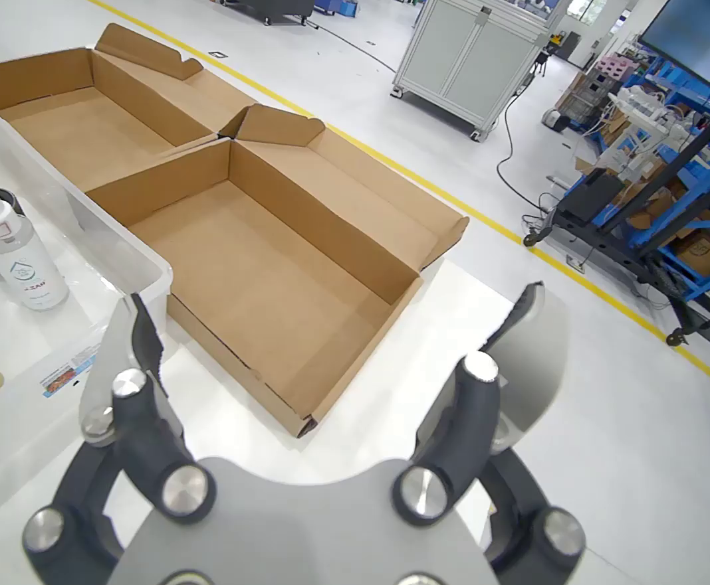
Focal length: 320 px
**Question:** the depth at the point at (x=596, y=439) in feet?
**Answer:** 4.2 feet

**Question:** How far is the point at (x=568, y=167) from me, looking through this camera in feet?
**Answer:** 10.4 feet

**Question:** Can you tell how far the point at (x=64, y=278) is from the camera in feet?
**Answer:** 1.0 feet

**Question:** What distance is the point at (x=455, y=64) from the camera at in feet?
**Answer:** 8.3 feet

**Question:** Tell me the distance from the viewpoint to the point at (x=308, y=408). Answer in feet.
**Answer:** 1.0 feet

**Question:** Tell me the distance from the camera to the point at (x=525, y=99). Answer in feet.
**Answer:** 14.5 feet

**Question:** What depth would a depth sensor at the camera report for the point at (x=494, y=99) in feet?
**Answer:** 8.3 feet

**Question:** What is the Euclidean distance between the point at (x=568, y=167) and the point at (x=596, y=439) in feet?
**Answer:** 9.3 feet

